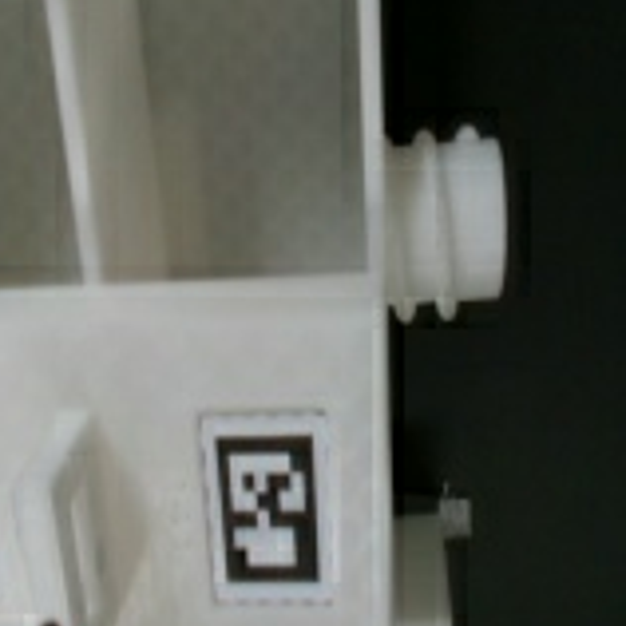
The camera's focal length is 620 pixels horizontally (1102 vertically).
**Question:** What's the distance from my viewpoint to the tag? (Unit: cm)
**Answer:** The tag sits about 13cm away.

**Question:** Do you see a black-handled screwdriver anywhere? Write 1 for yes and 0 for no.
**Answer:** 0

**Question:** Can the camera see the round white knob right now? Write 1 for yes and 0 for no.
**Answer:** 1

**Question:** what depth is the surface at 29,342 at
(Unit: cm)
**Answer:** 13cm or so.

